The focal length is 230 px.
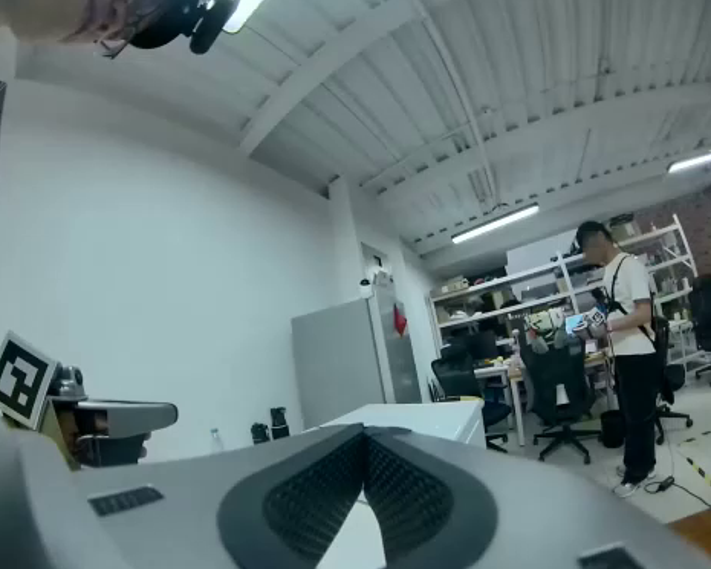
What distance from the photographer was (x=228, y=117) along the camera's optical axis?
54.27 inches

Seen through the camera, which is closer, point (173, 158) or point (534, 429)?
point (173, 158)

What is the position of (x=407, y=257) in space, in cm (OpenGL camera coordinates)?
(78.8, 41.6, -347.0)

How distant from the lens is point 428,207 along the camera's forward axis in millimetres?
2921

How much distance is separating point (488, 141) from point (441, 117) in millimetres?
592

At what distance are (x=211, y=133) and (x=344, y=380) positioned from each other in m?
1.825

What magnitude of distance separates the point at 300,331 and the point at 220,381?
0.484 m

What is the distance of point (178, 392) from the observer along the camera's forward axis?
792 mm

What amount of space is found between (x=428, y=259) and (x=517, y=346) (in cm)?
221.2

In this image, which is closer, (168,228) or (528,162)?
(168,228)

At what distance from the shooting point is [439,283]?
4321 mm

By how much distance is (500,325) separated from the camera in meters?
3.201

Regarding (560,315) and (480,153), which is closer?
(560,315)

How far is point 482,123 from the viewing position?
5.525ft

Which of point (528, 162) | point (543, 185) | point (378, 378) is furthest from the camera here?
point (543, 185)

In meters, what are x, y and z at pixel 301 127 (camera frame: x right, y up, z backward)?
(-0.416, 1.224, -1.628)

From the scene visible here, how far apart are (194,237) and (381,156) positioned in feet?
5.622

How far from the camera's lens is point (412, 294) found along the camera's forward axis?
10.311 feet

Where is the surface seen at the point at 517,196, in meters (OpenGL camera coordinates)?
(2.240, 1.287, -2.765)

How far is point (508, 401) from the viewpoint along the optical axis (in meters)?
2.195

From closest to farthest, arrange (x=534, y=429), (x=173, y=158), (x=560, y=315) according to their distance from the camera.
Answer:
(x=173, y=158), (x=560, y=315), (x=534, y=429)

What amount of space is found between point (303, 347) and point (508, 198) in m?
3.280

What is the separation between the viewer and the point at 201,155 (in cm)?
124.2
